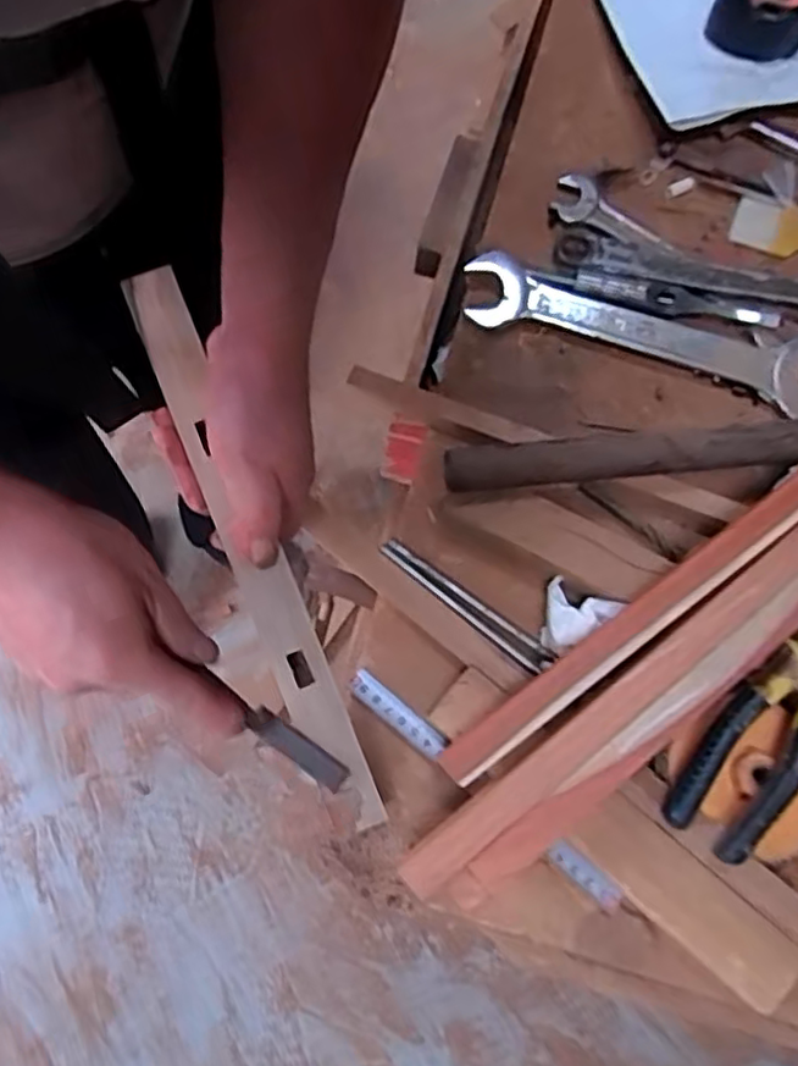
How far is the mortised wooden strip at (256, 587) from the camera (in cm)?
41.8
